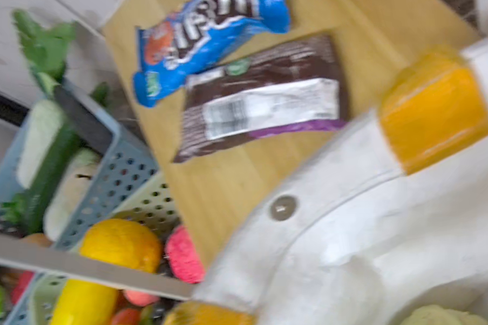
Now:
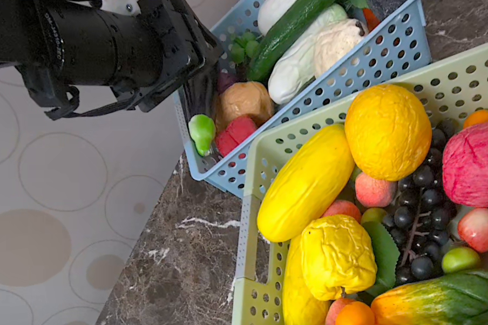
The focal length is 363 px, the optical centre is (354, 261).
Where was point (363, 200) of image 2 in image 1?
[137, 303]
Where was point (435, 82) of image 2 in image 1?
[146, 201]
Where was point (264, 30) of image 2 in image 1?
[27, 188]
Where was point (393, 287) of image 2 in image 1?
out of view
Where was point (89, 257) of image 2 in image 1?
out of view
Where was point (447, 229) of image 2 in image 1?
hidden
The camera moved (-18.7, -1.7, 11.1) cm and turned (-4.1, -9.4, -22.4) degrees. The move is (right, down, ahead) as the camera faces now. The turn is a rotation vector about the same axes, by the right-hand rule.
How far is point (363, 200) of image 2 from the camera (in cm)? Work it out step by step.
In image 1: (137, 303)
Lens distortion: small
Without the rotation = (137, 303) rotated by (4.1, 9.4, 22.4) degrees = (215, 207)
Parallax in x = 215 - 363 = -148 px
Pixels from centre = 215 - 354 = -139 px
Depth = (focal length · move right - pixels from centre · move ahead) / parallax = (363 · (-18.7) - (-139) · 11.1) / (-148) = (-6788.1 - (-1542.9)) / (-148) = -5245.2 / (-148) = 35.4 cm
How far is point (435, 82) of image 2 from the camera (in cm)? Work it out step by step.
In image 1: (146, 201)
Lens distortion: small, but non-square pixels can throw off triangulation
Estimated depth ≈ 31.1 cm
